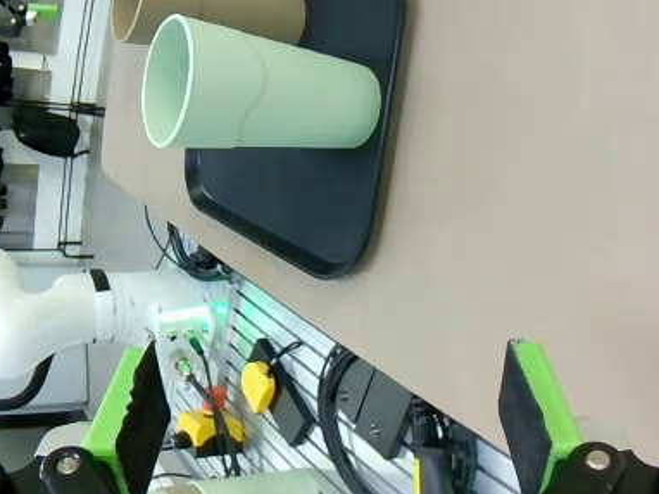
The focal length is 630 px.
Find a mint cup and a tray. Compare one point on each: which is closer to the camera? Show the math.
Mint cup: at (223, 87), depth ≈ 37.7 cm
Tray: at (301, 202), depth ≈ 54.8 cm
Depths: 37.7 < 54.8
Closer to the camera: mint cup
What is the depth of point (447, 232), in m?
0.41
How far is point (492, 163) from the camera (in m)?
0.38
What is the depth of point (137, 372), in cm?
12.4
